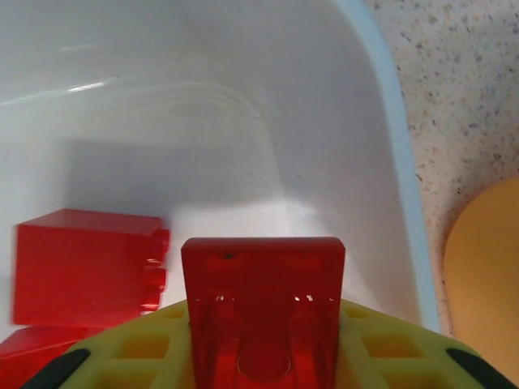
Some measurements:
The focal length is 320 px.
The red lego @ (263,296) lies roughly 3.2 cm from the fingertips.
